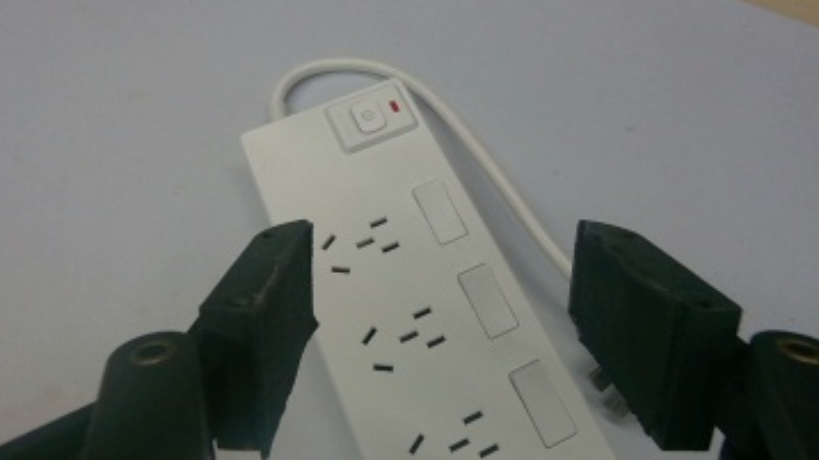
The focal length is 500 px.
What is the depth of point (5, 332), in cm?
22.3
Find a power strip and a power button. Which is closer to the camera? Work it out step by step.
Power strip: at (474, 426), depth: about 18.5 cm
Power button: at (367, 110), depth: about 23.7 cm
Comparison: 18.5 < 23.7
Answer: power strip
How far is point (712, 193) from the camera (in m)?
0.250
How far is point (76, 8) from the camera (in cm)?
30.1
